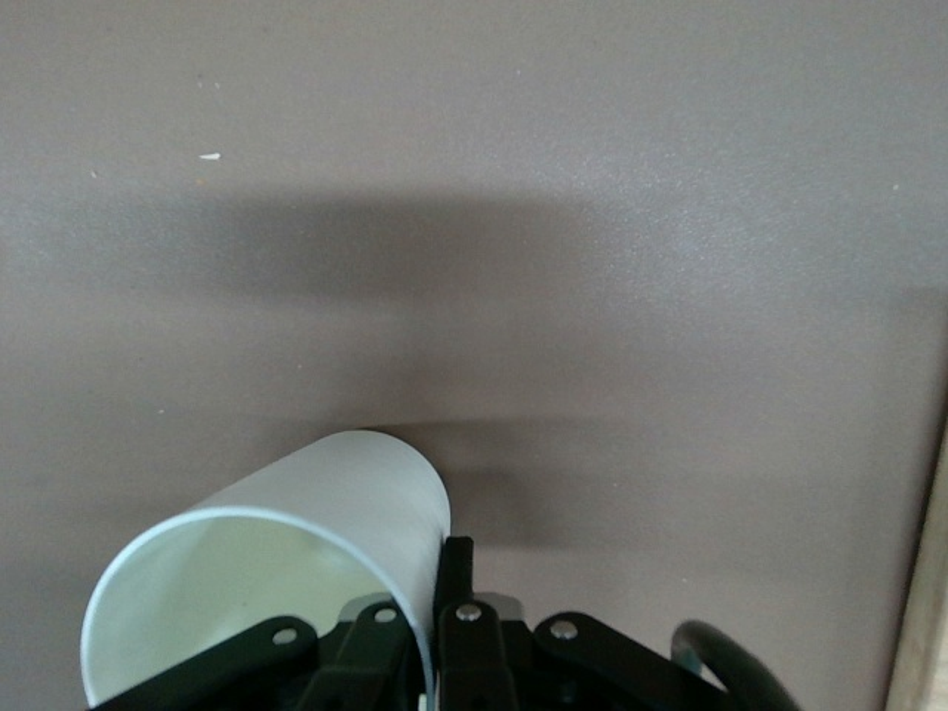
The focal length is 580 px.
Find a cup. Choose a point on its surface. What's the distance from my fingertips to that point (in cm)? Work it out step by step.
Where the fingertips would meet: pixel (439, 566), depth ≈ 16.4 cm
Cup: pixel (344, 522), depth ≈ 13.0 cm
Ahead = object depth - fingertip depth = 13.0 - 16.4 = -3.4 cm
Right of the fingertips ≈ -1.9 cm
Down from the fingertips ≈ -2.3 cm
Straight-line distance = √(ahead² + right² + down²) = √((-3.4)² + (-1.9)² + (-2.3)²) = 4.5 cm
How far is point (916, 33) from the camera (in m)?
0.15
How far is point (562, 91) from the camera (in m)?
0.16
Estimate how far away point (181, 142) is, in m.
0.17
